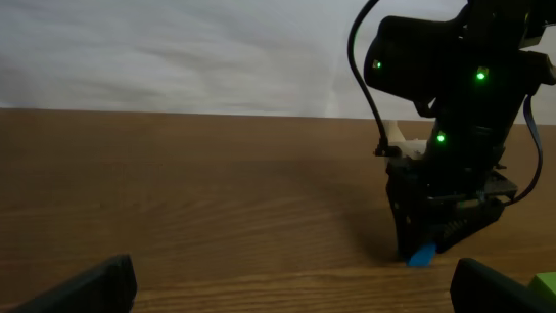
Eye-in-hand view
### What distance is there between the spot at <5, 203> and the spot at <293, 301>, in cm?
32.5 centimetres

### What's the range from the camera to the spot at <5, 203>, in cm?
36.4 centimetres

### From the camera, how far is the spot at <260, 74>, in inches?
24.2 inches

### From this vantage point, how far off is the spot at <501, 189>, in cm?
27.2 centimetres

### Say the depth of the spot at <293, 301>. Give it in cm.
29.4 centimetres

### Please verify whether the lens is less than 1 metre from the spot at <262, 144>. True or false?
true

